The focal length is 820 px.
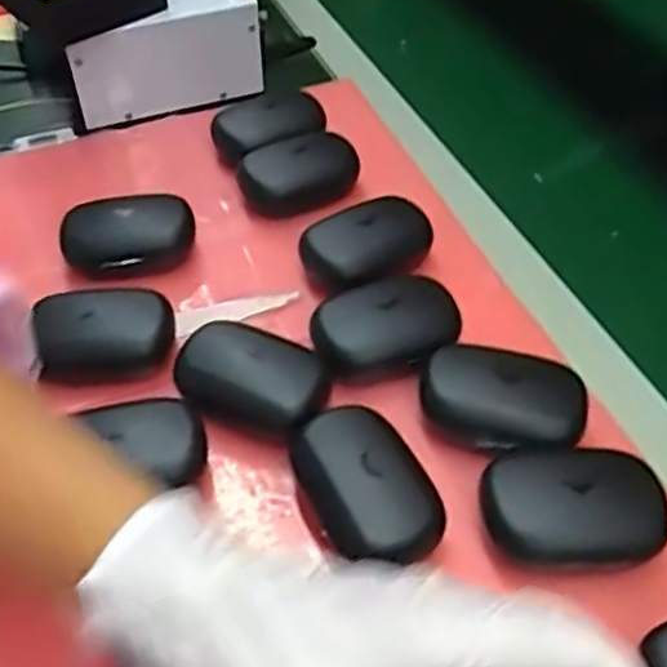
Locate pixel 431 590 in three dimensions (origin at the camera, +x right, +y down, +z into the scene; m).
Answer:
(0.028, 0.073, 0.245)

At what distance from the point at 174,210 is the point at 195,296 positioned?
59mm

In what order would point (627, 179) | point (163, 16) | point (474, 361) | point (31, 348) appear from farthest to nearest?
point (627, 179) > point (163, 16) > point (474, 361) > point (31, 348)

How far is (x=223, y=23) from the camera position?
2.061 feet

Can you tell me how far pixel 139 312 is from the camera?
484 mm

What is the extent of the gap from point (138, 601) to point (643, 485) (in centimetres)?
26.0

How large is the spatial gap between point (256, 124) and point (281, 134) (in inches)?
1.07

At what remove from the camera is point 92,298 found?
478mm

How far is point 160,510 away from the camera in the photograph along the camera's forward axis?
10.58 inches

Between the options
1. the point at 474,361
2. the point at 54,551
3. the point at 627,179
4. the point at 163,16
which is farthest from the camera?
the point at 627,179

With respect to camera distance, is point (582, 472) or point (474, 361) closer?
point (582, 472)

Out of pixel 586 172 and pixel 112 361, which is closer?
pixel 112 361

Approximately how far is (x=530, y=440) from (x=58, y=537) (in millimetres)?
237

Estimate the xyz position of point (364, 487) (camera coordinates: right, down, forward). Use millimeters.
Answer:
(15, 73, 401)

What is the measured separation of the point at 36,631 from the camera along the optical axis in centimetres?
40.4

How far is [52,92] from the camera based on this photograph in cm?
70.3

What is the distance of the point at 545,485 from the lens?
40.4cm

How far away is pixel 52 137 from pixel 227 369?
32.9cm

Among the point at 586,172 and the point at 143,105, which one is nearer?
the point at 143,105

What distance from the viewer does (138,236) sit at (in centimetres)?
52.1

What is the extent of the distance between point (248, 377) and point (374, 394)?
2.89 inches

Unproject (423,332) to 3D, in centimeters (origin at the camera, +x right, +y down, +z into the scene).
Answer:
(5.2, -0.1, 47.9)

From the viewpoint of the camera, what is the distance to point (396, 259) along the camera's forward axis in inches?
20.82
